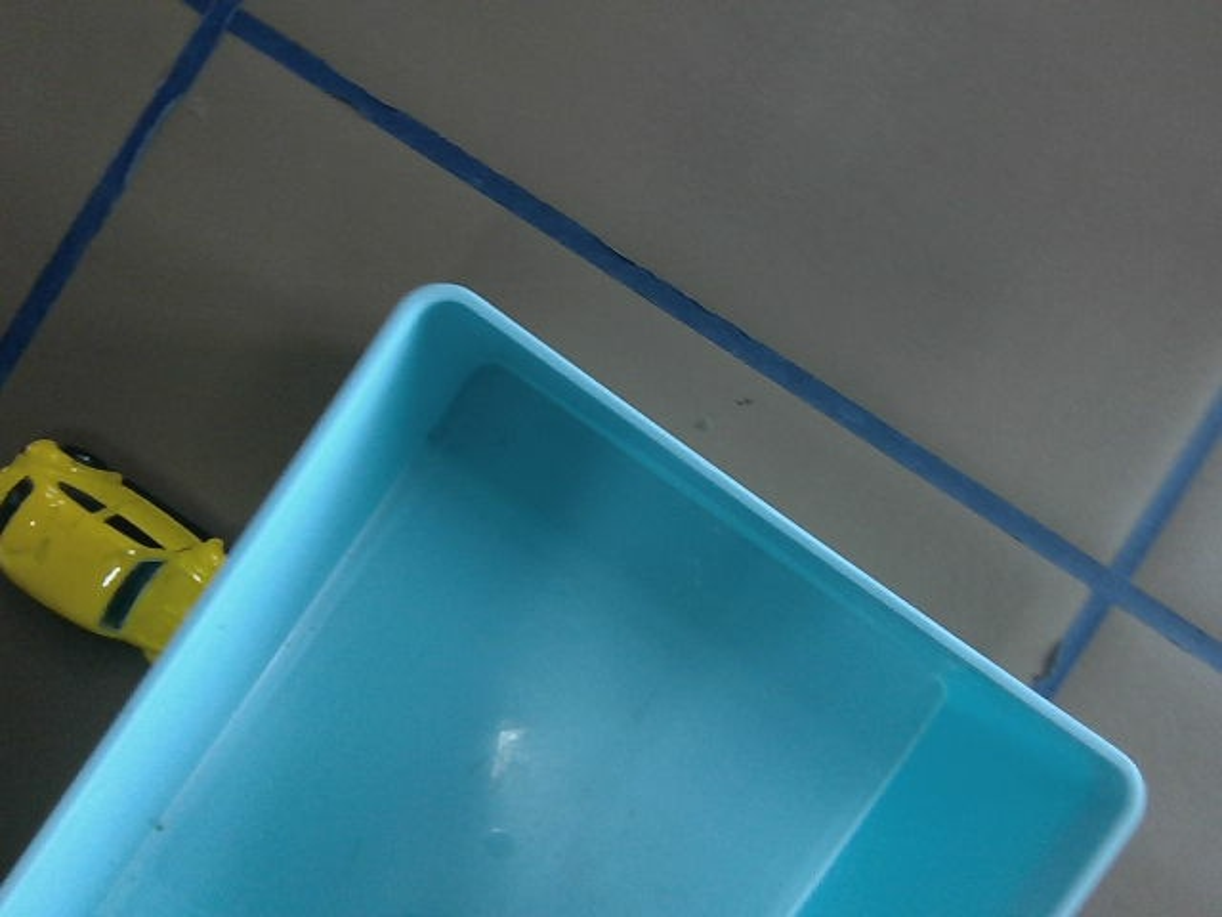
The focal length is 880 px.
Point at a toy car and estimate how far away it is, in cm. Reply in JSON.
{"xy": [90, 545], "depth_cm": 29.8}
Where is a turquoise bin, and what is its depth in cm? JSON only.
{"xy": [510, 667], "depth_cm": 34.4}
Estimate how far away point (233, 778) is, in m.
0.341
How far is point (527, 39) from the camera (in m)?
0.342
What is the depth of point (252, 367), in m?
0.341
